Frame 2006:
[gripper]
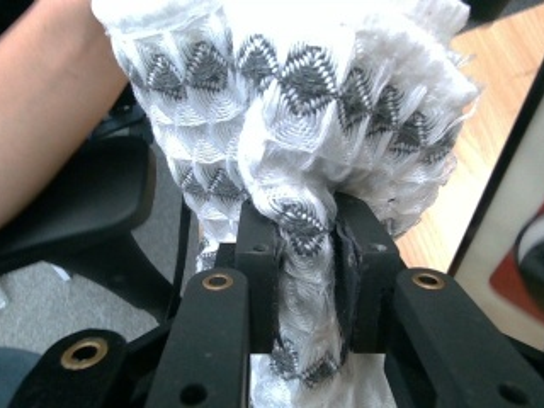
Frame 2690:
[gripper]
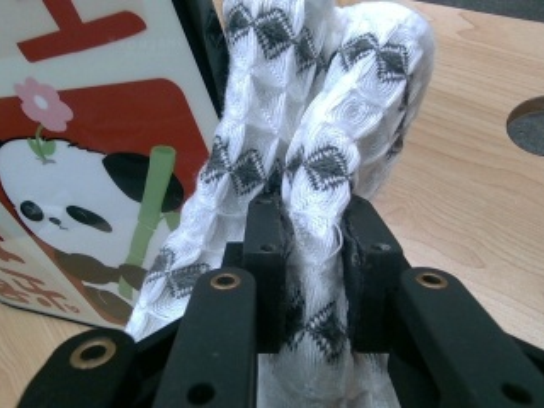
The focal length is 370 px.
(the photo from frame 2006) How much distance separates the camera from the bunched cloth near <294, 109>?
Looks like 7.5 cm.
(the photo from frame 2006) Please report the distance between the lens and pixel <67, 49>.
21.0 cm.
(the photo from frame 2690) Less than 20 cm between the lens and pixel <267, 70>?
Yes
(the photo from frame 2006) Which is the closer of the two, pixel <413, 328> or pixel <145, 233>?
Pixel <413, 328>, by the look of it.
